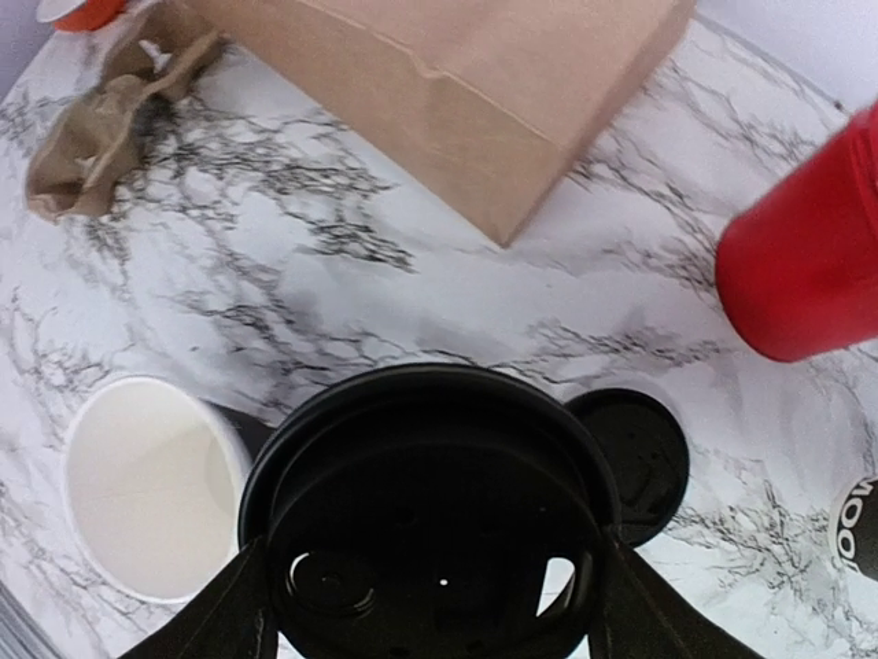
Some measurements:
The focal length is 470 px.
**Gripper to the right of the lid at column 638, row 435?
a: No
b: Yes**
a

**Is the cup offset to the right relative to the end effector?
a: Yes
b: No**
b

**What is the depth of the lid relative to the cup, as seen from the camera: closer or farther?
a: closer
b: farther**
b

